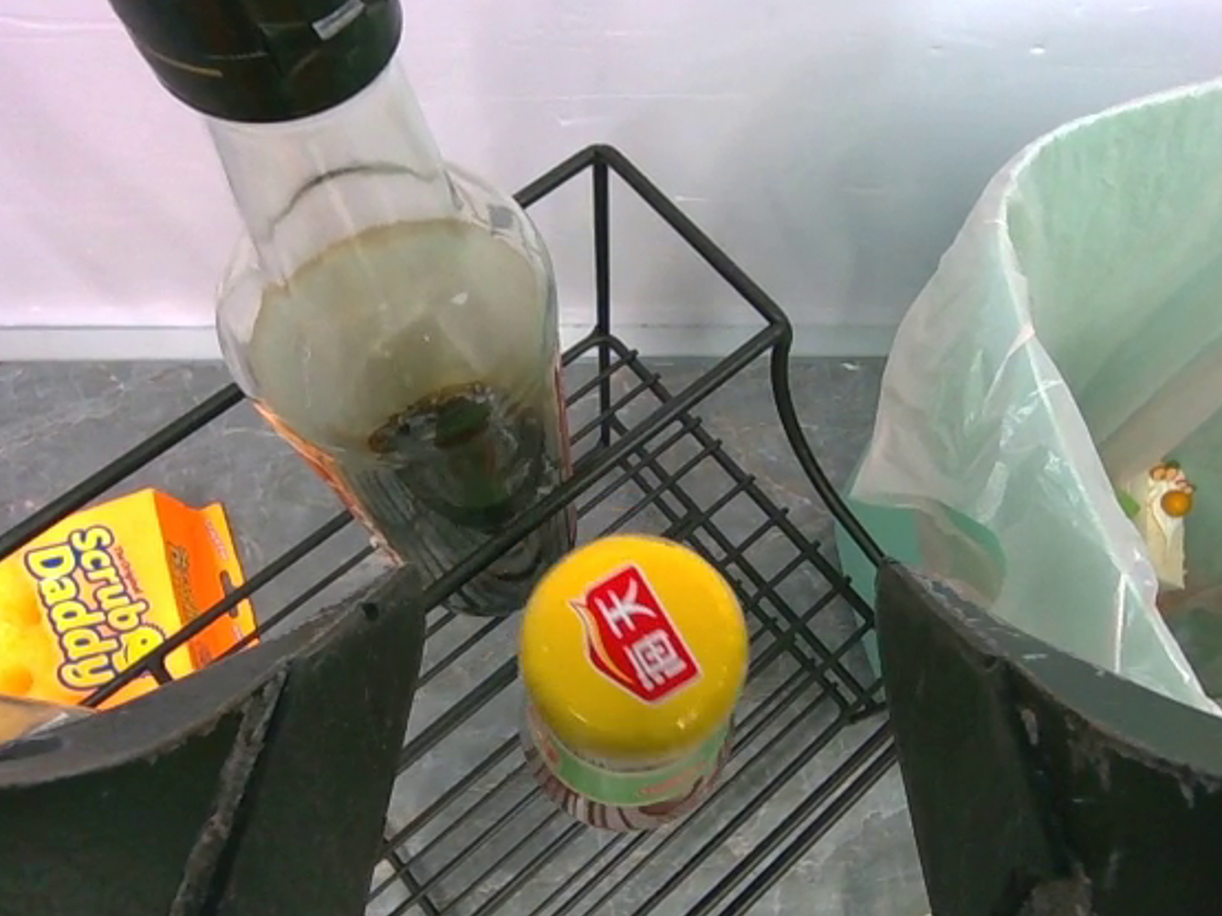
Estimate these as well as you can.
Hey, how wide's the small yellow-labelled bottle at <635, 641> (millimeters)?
31mm
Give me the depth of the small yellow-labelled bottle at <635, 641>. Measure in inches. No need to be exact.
About 5in.
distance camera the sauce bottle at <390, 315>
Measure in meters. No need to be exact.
I'd say 0.15m.
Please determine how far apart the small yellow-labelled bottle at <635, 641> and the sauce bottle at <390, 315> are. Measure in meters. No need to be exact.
0.07m
